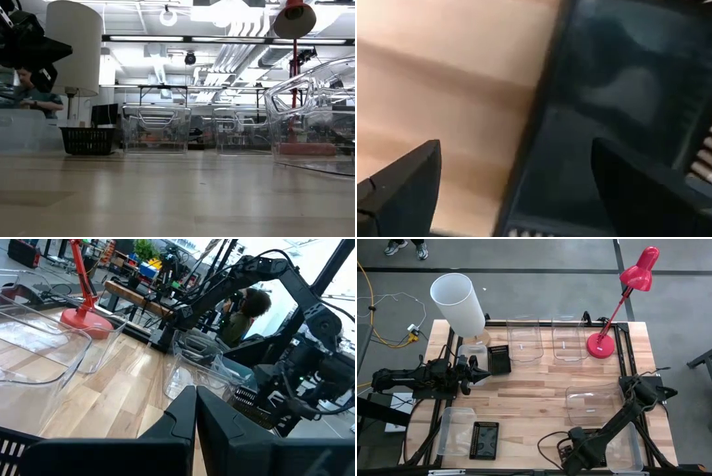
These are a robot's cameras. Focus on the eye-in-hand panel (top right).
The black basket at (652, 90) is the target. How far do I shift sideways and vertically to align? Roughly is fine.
right: 7 cm, up: 1 cm

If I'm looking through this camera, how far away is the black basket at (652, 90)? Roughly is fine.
15 cm

